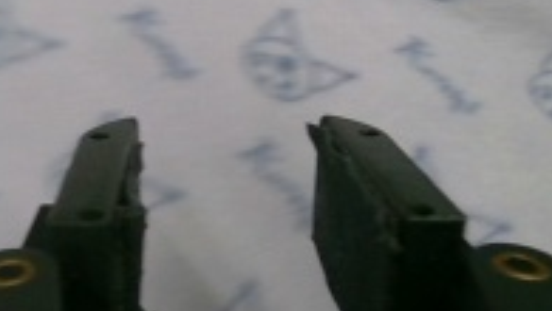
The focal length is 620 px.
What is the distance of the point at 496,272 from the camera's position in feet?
0.245

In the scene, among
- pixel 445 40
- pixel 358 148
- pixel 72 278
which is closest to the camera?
pixel 72 278

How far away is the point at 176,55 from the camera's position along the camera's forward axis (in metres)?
0.175

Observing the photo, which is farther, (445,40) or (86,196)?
(445,40)

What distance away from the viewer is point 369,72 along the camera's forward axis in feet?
0.615

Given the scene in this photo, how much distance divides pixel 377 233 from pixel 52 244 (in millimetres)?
40

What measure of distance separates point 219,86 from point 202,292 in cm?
5.9

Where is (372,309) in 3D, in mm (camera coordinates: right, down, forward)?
(12, 20, 82)

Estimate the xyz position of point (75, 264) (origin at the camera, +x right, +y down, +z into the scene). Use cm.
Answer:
(-2.4, 1.3, 7.1)

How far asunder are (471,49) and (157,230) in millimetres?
113

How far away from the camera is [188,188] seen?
159mm

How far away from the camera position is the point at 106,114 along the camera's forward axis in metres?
0.164

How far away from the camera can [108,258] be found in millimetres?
72

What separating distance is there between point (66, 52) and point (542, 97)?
0.140 m

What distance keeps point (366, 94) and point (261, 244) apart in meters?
0.057

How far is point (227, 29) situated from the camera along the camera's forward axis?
0.600 ft

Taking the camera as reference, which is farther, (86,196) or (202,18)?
(202,18)

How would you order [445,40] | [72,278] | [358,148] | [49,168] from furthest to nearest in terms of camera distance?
[445,40] > [49,168] > [358,148] > [72,278]

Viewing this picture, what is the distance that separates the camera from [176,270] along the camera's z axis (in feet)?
0.488

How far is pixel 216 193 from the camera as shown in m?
0.160

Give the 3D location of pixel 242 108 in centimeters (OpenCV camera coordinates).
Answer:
(-1.0, -1.3, 17.4)

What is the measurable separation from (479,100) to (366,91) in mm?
34

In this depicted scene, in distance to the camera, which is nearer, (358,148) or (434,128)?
(358,148)
